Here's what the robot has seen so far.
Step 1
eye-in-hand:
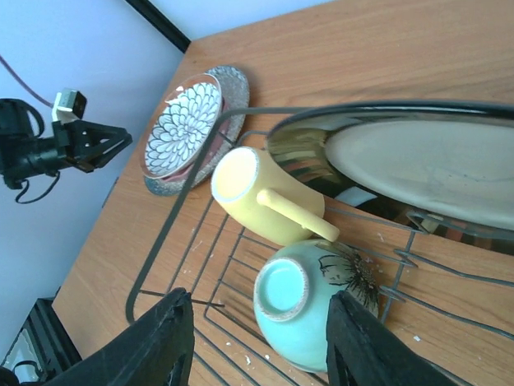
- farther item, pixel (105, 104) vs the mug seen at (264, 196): pixel (105, 104)
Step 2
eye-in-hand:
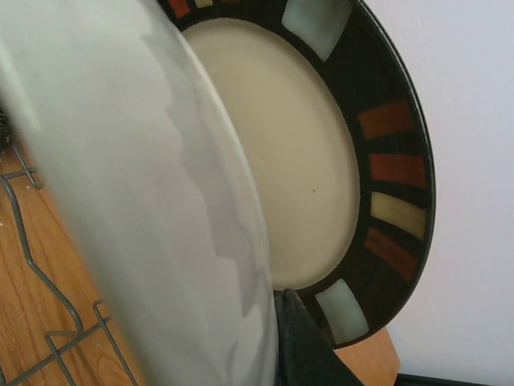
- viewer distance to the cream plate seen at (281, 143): 160 mm
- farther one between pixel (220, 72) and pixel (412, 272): pixel (220, 72)
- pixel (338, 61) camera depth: 119 mm
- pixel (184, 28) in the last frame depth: 163 mm
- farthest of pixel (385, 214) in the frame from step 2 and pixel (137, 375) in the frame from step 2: pixel (137, 375) in the frame from step 2
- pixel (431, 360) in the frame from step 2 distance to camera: 509 mm
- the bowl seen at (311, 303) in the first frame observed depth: 255 mm
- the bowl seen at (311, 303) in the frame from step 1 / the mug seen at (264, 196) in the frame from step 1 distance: 95 mm
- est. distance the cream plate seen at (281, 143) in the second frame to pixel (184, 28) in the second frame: 78 mm
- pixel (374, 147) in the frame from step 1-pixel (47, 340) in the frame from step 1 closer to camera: pixel (374, 147) in the frame from step 1
